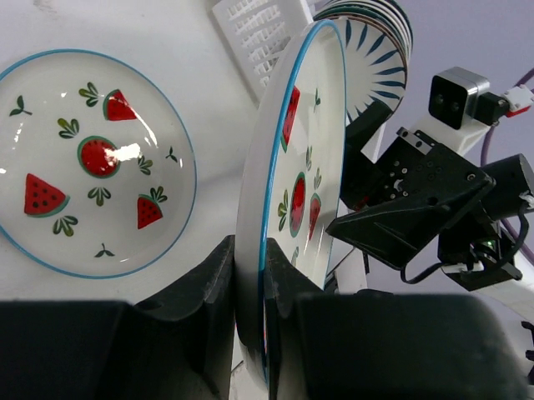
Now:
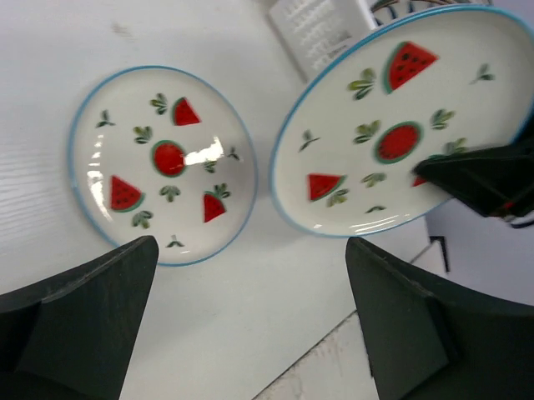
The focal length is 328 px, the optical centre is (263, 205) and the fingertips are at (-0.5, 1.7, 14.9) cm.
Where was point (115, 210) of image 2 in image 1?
[32, 215]
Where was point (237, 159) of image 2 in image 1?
[175, 161]
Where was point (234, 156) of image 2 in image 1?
[171, 157]
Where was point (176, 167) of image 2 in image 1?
[107, 166]
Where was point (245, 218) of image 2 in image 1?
[183, 224]
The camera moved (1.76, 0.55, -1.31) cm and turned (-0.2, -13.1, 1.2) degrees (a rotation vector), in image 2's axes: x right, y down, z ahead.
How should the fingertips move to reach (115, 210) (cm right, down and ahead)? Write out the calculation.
Match in image 1: (32, 215)
Lens distortion: small, but the shift is too small to rely on once the turn is undone
Estimated depth ≈ 30.2 cm
Right of the camera ≈ -13.8 cm
Down from the camera ≈ 0.5 cm
From the fingertips = (right, down, depth) - fingertips = (-13.8, 0.5, 30.2) - (-0.5, 1.7, 14.9) = (-13.3, -1.2, 15.3) cm
Between the fingers? no
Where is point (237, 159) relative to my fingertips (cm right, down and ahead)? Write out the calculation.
Match in image 1: (175, 161)
Lens distortion: small
With the camera's turn undone = (175, 161) rotated by (0.2, 13.1, -1.2) degrees = (251, 162)
Disparity in x = 251 - 237 = 14 px
Pixels from centre = 251 - 263 = -12 px
Depth = (focal length * move right - pixels from centre * move ahead) / disparity = (328 * 1.76 - (-12) * (-1.31)) / 14 = (577.28 - 15.72) / 14 = 561.56 / 14 = 40.1 cm
Right of the camera = (x - centre x) * depth / focal length = (237 - 263) * 40.1 / 328 = -3.2 cm
Down from the camera = (y - centre y) * depth / focal length = (159 - 205) * 40.1 / 328 = -5.6 cm
From the fingertips = (right, down, depth) - fingertips = (-3.2, -5.6, 40.1) - (-0.5, 1.7, 14.9) = (-2.7, -7.3, 25.2) cm
Between the fingers? no
